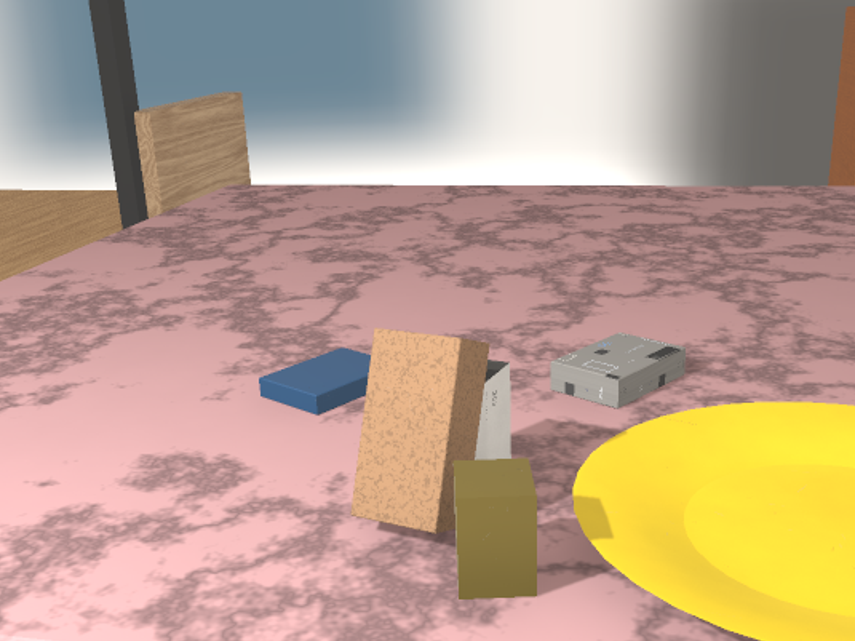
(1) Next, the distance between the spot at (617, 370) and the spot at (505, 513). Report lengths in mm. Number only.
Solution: 249
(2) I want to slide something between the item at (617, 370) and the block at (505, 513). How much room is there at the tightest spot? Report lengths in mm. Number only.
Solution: 191
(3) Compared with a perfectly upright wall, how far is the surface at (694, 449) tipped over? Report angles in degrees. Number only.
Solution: 74
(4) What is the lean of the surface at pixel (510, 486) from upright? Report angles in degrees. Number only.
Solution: 90
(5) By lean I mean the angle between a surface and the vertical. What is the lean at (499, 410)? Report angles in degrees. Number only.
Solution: 0
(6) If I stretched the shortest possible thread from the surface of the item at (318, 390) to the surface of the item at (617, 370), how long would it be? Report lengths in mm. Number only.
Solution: 107
